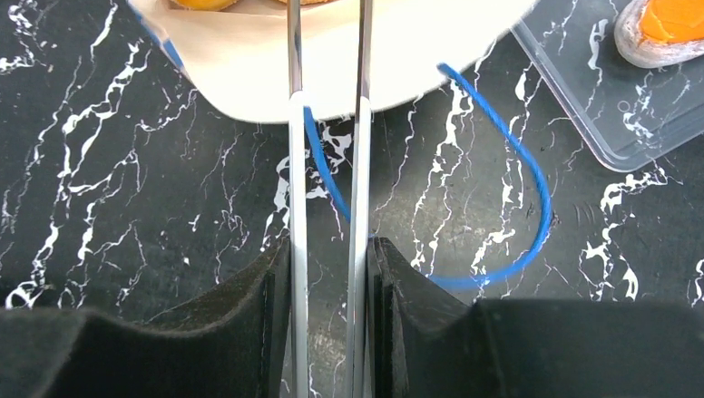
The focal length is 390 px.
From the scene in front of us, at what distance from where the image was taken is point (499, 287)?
335 millimetres

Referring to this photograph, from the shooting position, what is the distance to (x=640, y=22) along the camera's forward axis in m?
0.313

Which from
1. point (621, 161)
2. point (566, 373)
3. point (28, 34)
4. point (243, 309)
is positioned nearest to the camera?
point (566, 373)

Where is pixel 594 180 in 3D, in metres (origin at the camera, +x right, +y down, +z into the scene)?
(0.214, -0.016, 0.344)

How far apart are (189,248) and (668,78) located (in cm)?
46.1

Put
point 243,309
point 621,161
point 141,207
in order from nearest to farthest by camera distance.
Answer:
1. point 243,309
2. point 621,161
3. point 141,207

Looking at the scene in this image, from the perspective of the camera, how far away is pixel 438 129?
1.173ft

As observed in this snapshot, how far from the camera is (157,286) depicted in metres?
0.349

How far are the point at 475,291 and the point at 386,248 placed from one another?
237 mm

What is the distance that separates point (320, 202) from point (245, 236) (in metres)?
0.074

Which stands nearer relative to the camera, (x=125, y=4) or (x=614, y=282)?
(x=614, y=282)

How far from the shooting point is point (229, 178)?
0.361m

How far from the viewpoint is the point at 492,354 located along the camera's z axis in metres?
0.032

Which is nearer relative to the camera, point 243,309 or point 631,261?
point 243,309

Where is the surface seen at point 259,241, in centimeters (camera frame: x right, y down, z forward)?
(-8.2, 3.8, 35.0)

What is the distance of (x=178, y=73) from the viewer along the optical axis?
1.244ft

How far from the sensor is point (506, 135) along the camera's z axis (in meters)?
0.354

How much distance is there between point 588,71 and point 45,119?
0.517m

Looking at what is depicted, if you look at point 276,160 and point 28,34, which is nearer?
point 276,160

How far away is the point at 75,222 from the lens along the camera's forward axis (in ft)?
1.186

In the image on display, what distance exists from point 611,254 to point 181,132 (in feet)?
1.313

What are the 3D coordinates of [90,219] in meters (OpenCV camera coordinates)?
(-0.242, 0.019, 0.361)

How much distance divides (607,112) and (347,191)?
24.5cm
